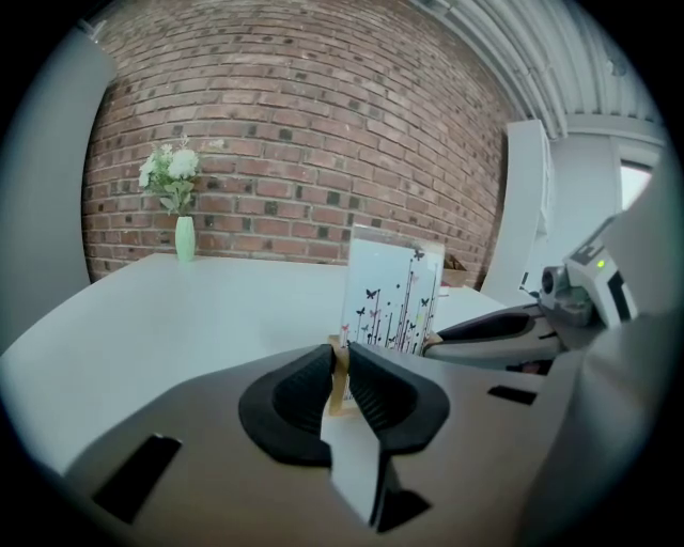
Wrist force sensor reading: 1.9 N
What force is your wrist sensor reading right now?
1.9 N
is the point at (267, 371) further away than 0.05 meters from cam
Yes.
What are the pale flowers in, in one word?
Vase
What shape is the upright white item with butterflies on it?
Roughly rectangular
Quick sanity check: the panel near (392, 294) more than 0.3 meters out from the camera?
No.
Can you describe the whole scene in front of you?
A white table stands before a red brick wall, with pale flowers at the left. In the foreground, black gripper fingers are near an upright white item decorated with butterflies, and another robotic device reaches in from the right. The ceiling at the upper right is pale and ribbed.
